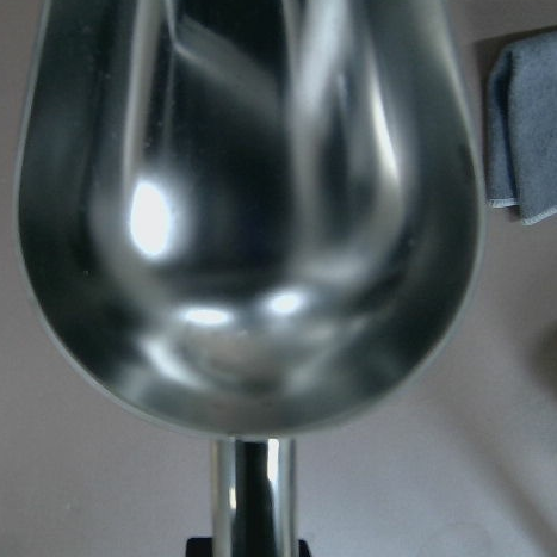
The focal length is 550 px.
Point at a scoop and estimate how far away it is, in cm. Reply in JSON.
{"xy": [245, 200], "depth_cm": 13.8}
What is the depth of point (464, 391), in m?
0.437
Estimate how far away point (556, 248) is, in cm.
41.5
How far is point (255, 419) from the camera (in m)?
0.122
